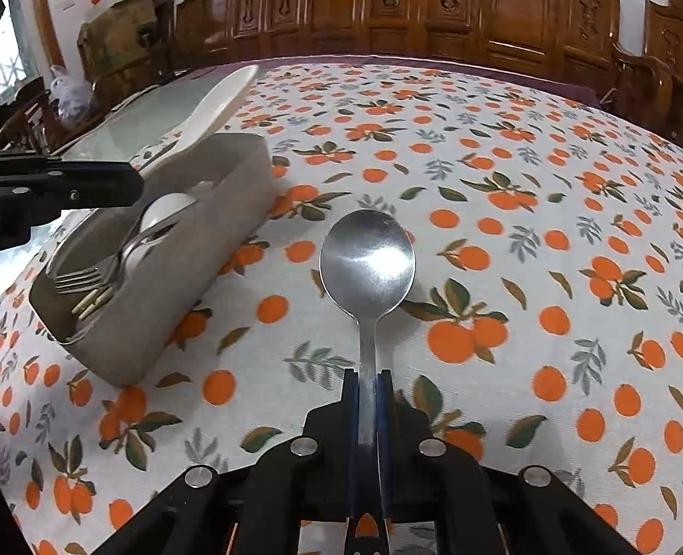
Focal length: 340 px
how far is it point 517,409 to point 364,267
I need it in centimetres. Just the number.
10.3
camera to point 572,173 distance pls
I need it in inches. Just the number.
10.6
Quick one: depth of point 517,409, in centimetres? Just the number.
14.1
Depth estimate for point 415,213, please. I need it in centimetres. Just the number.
24.3
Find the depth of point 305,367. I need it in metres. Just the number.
0.174
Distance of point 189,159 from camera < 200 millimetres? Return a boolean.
false
